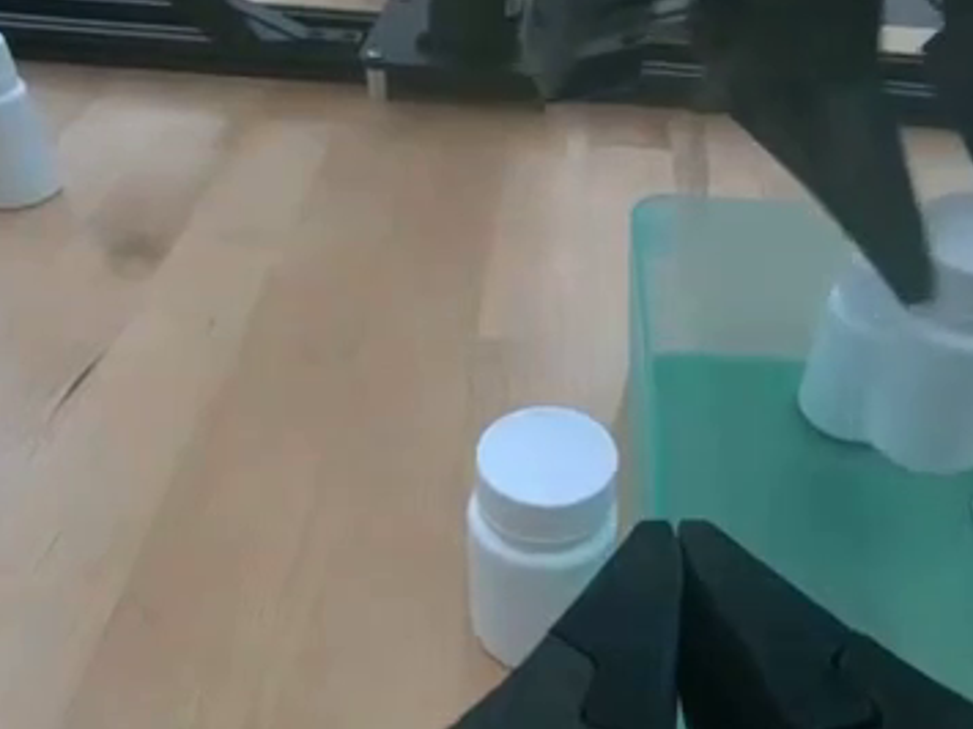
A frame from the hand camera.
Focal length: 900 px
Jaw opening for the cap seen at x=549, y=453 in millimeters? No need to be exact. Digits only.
33

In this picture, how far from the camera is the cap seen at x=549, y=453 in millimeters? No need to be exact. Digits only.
220

